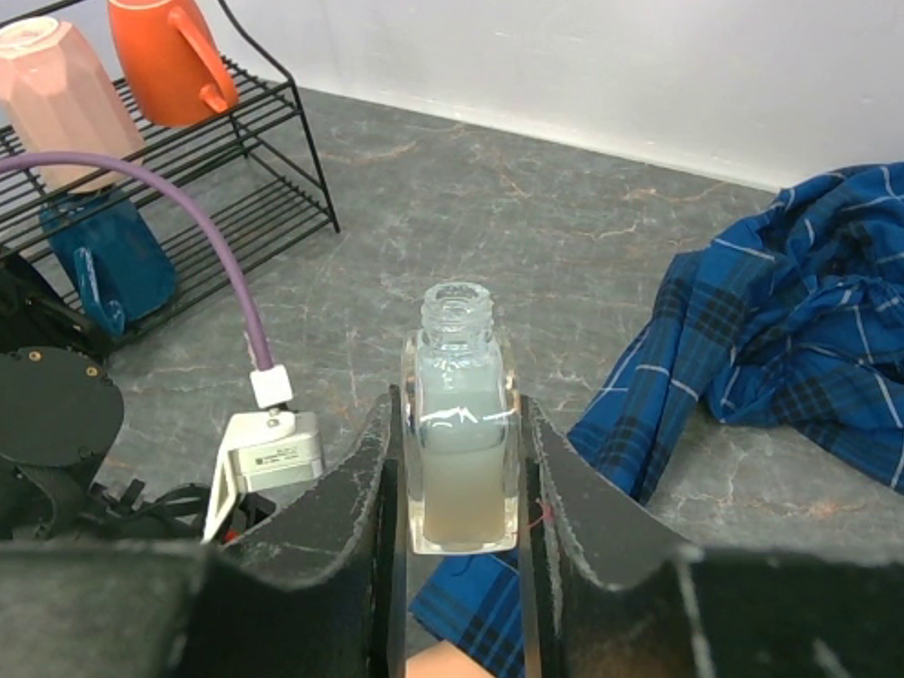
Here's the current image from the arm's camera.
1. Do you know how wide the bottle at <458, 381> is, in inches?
0.8 inches.
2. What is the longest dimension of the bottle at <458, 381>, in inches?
2.2 inches.
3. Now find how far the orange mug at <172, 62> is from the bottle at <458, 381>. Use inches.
21.7 inches.
